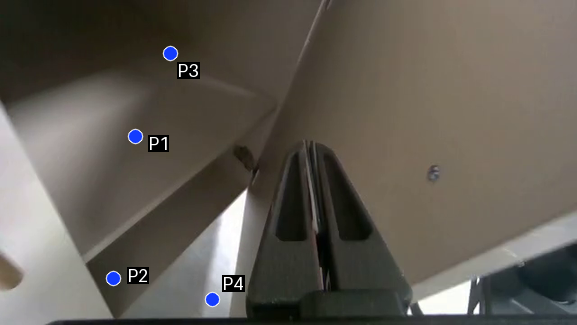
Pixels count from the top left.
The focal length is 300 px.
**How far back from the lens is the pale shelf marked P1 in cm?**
42.3 centimetres.

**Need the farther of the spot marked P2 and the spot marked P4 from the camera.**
The spot marked P4.

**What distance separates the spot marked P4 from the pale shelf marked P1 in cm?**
47.9 centimetres.

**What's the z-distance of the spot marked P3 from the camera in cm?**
57.0 centimetres.

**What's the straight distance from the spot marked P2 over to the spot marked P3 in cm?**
43.1 centimetres.

